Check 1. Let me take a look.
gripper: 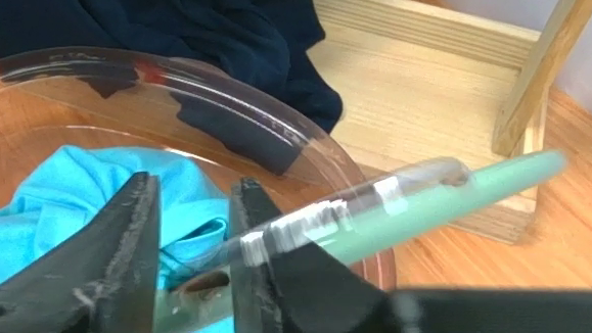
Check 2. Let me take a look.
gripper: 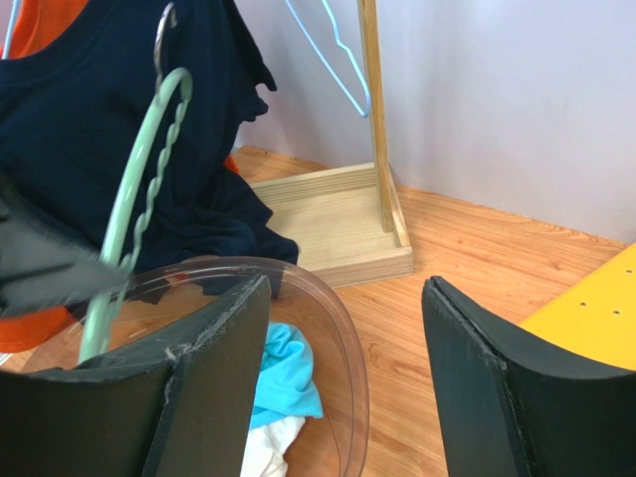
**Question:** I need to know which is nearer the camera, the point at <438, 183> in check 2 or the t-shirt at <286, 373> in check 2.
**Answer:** the t-shirt at <286, 373> in check 2

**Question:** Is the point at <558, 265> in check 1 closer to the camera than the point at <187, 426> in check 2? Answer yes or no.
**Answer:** no

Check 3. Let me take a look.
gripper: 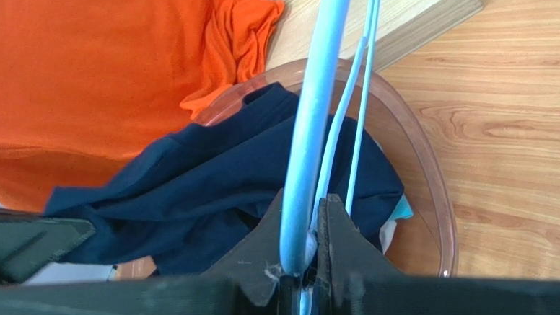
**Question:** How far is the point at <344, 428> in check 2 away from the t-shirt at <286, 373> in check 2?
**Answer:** 10.8 centimetres

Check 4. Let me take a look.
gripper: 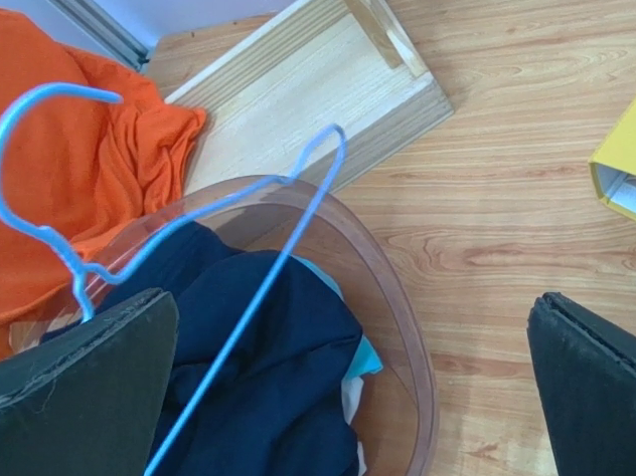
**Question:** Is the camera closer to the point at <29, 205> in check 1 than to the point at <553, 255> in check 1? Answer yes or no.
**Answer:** yes

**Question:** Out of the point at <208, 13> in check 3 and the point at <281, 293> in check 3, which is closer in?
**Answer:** the point at <281, 293> in check 3

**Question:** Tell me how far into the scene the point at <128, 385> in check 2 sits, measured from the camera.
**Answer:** 6.0 centimetres

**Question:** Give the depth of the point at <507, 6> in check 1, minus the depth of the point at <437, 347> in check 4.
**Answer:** 22.6 centimetres

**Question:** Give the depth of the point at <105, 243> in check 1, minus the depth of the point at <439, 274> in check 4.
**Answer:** -46.3 centimetres

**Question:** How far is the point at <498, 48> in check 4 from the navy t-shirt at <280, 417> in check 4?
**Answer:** 41.9 centimetres

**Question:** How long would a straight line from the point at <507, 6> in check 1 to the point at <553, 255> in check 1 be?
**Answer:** 28.6 centimetres

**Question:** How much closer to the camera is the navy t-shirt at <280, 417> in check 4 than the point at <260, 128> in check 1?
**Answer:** 13.0 centimetres

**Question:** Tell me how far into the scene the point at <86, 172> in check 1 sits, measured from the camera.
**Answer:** 46.3 centimetres

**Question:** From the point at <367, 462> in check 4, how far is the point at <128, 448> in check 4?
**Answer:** 42.4 centimetres

